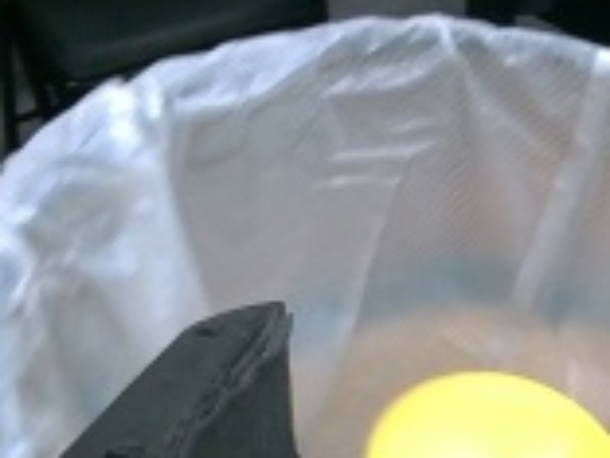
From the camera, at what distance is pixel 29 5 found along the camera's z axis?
1284 mm

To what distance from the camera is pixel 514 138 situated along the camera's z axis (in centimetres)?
28.7

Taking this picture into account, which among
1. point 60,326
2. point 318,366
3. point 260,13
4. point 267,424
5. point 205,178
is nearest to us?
point 267,424

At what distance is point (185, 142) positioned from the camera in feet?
0.837

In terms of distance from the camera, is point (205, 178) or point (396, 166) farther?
point (396, 166)

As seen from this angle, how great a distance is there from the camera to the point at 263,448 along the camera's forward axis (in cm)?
9.2

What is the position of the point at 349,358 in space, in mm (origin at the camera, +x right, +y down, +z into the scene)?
(18, 51, 335)

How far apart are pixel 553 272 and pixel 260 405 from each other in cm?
23.0

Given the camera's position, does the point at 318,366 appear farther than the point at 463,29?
Yes

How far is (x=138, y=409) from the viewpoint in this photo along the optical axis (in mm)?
81

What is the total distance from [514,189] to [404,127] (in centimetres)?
4.4

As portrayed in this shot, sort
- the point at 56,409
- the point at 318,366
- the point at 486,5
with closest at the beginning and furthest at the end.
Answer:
the point at 56,409
the point at 318,366
the point at 486,5

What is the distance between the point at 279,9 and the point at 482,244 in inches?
41.39

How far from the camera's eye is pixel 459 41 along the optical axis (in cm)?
27.9

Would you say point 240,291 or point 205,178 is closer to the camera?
point 205,178

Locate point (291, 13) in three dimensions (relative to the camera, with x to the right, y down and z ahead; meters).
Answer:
(-0.012, -0.310, 1.305)

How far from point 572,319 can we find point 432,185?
0.237 ft

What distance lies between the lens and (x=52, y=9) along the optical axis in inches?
50.40

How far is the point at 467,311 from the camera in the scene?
0.321m

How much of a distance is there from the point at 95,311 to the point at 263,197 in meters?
0.079

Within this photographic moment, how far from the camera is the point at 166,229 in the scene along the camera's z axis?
0.791 ft

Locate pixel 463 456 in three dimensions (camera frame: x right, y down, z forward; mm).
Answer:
(44, 64, 234)

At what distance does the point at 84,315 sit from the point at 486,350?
0.161 meters
